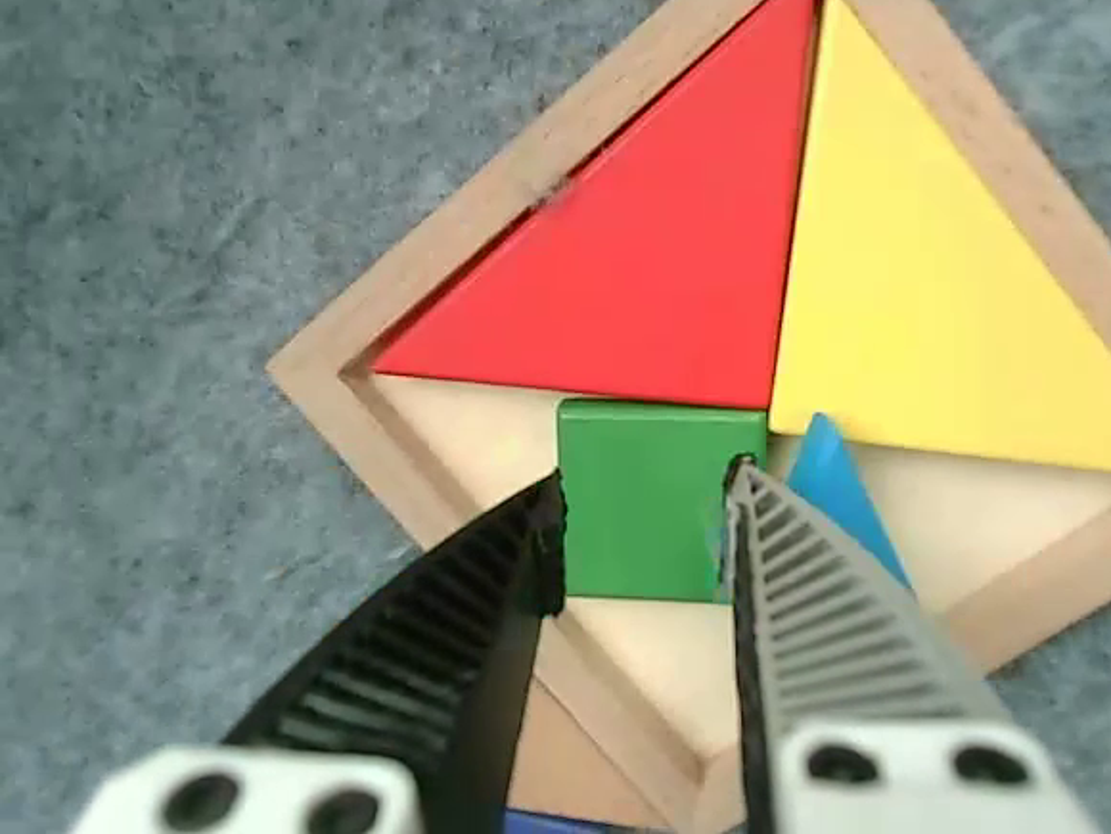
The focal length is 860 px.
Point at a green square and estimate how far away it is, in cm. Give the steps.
Position in the image: (644, 464)
Opposite edges: (653, 599), (663, 405)
Apparent size = √((663 − 653)² + (599 − 405)²) = 194 px
Actual size ≈ 3.5 cm
Distance = focal length × actual size ÷ apparent size = 860 × 3.5 ÷ 194 = 15.5 cm
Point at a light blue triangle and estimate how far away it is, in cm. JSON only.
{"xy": [824, 478], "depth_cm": 13.4}
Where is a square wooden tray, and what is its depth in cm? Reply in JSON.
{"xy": [1020, 547], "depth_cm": 14.9}
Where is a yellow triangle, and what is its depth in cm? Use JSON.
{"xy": [933, 334], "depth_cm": 13.6}
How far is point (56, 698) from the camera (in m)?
0.18
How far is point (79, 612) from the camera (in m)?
0.18
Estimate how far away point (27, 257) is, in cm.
16.3
